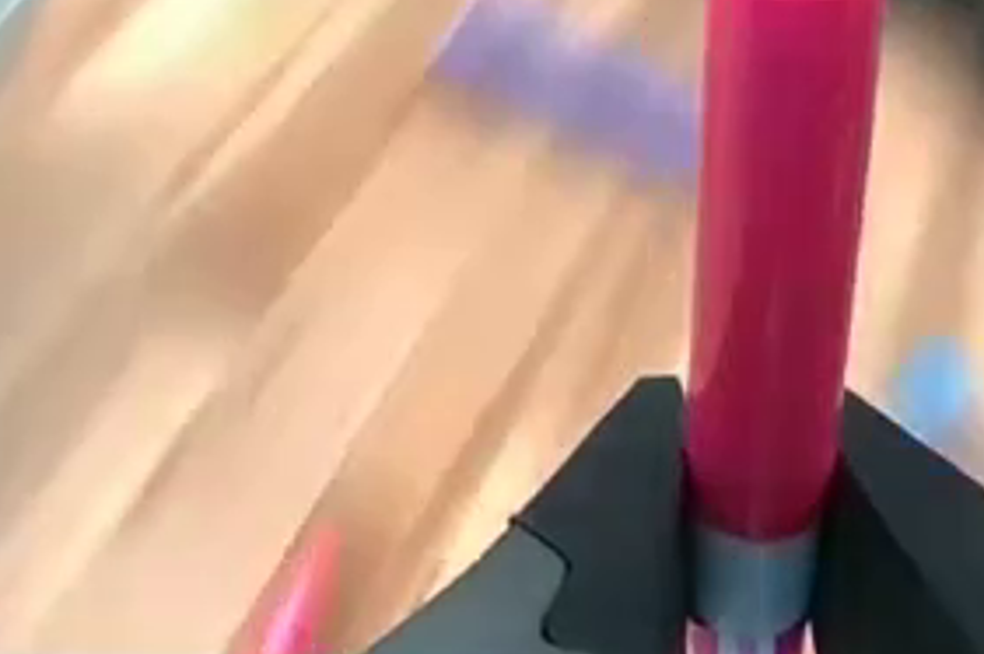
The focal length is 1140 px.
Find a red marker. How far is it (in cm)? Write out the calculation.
Location: (779, 208)
Opposite edges: (689, 377), (843, 391)
Span in the image = √((843 − 689)² + (391 − 377)²) = 155 px
Actual span ≈ 1.1 cm
Depth = focal length × actual span ÷ span in the image = 1140 × 1.1 ÷ 155 = 8.1 cm
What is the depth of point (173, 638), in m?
0.30
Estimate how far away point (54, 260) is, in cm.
32.5
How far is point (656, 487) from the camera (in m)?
0.08
